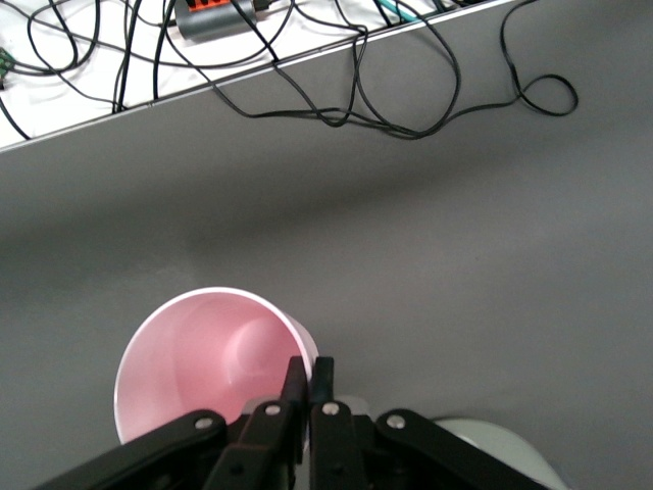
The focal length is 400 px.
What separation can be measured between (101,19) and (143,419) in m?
0.527

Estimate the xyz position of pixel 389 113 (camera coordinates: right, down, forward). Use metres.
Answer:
(0.074, -0.164, 0.488)

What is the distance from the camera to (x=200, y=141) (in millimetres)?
487

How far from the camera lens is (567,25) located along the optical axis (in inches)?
19.29

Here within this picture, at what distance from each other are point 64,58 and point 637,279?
76.7 cm

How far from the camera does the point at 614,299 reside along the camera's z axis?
486mm

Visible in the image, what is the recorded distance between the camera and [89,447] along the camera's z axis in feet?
1.594

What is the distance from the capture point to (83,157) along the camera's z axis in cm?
48.7

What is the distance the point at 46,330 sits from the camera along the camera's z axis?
1.595ft

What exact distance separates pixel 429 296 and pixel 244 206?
0.829 ft

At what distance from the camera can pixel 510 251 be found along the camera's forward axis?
486mm

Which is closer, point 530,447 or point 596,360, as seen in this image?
point 530,447

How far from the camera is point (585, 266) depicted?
1.594ft

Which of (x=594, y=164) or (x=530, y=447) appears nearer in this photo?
(x=530, y=447)

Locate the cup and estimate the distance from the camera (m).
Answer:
[204, 357], 0.206 m

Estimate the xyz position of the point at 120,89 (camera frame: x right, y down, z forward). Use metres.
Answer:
(-0.262, -0.197, 0.491)

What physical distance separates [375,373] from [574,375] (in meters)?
0.248
